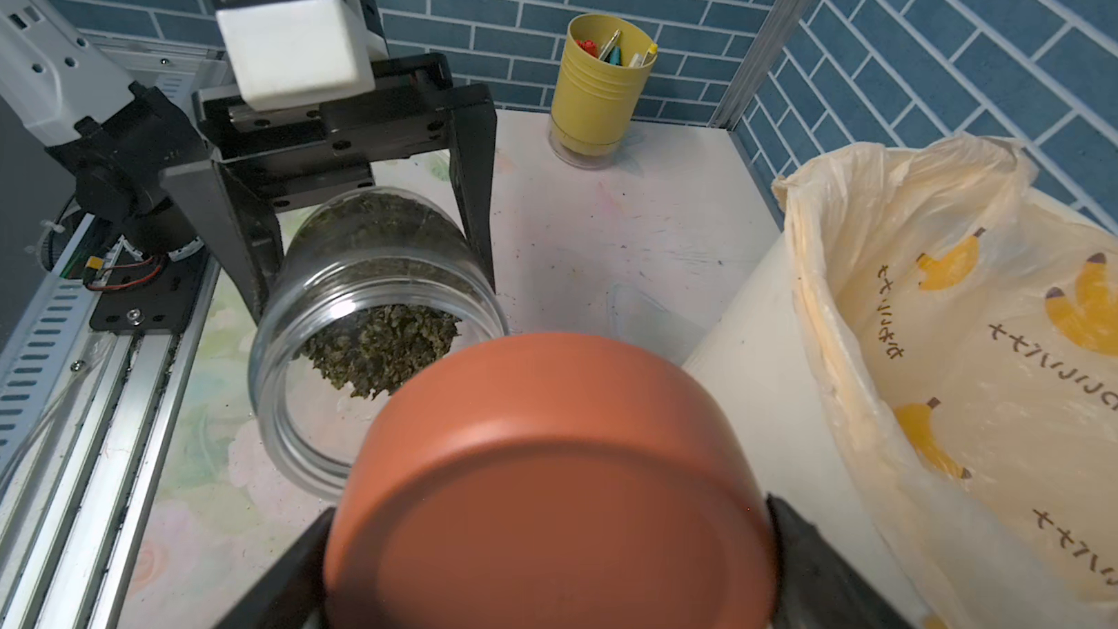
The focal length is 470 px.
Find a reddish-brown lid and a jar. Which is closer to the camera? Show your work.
Reddish-brown lid: pixel (550, 513), depth ≈ 7.1 cm
Jar: pixel (379, 248), depth ≈ 16.8 cm
Comparison: 7.1 < 16.8
Closer: reddish-brown lid
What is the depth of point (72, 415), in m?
0.37
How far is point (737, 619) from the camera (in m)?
0.08
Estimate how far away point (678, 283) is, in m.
0.61
